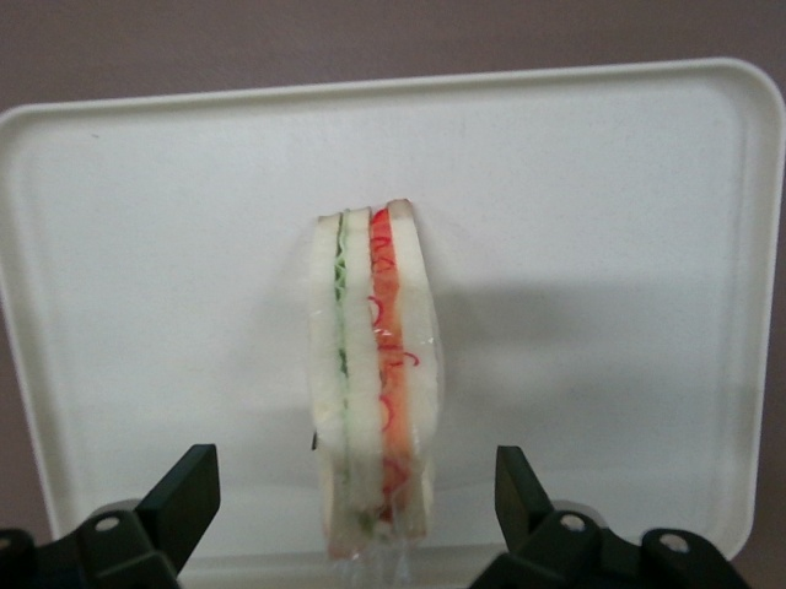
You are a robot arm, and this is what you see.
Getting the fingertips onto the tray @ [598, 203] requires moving 112 millimeters right, 88 millimeters up and 86 millimeters forward.
